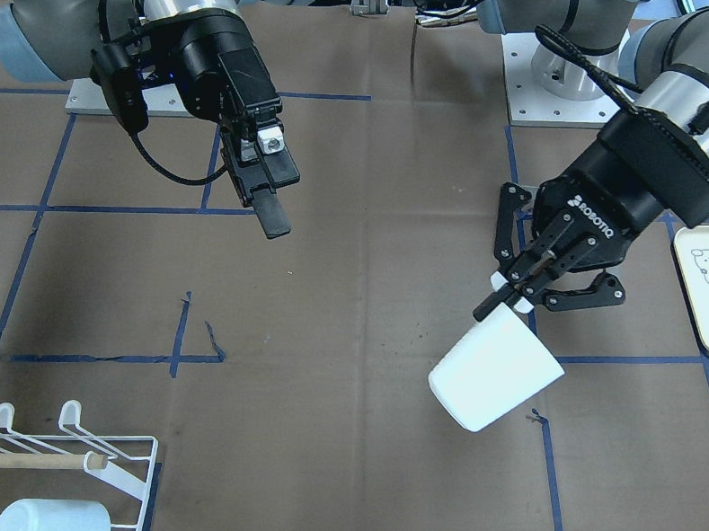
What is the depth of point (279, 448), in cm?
79.0
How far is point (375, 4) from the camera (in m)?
1.168
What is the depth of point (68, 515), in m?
0.615
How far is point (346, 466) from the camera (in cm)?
78.1
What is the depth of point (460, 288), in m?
0.912
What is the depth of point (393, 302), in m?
0.899
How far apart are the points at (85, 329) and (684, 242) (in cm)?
88.7
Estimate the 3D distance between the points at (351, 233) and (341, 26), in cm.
45.8
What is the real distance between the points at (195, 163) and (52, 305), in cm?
29.9
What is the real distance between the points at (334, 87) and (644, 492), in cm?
79.7
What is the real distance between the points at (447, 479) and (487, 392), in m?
0.367
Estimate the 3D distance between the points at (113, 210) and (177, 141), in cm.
15.8
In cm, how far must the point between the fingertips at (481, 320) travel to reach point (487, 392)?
5.8
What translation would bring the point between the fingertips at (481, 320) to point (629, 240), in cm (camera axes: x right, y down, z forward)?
10.7, -6.1, -2.2
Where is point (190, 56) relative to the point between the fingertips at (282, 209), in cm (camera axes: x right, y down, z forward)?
-7.2, -12.1, -0.4
